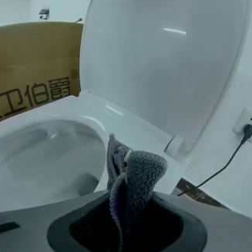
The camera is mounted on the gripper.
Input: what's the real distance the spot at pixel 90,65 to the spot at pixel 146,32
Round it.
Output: 0.17 metres
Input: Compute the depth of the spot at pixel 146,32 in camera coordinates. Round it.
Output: 0.17 metres
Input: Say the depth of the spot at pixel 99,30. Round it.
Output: 0.23 metres
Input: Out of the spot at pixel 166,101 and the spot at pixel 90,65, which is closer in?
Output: the spot at pixel 166,101
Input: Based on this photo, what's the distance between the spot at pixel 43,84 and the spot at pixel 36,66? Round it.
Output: 0.07 metres
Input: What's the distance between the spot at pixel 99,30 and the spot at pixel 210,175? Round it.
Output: 0.53 metres
